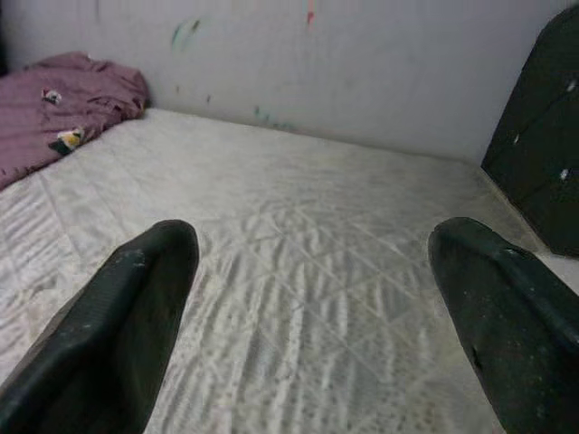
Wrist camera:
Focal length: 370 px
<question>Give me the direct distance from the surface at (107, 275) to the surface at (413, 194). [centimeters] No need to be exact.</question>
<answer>about 104 centimeters</answer>
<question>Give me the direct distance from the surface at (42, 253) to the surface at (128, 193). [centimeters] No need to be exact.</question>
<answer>about 24 centimeters</answer>
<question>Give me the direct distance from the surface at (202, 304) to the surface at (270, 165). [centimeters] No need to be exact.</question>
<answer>about 56 centimeters</answer>
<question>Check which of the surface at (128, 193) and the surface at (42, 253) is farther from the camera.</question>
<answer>the surface at (128, 193)</answer>
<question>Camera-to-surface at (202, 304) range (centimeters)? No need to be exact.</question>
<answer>about 59 centimeters</answer>
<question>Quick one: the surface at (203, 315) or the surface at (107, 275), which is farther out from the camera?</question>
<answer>the surface at (203, 315)</answer>
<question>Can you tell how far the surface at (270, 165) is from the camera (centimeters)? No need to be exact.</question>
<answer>about 107 centimeters</answer>
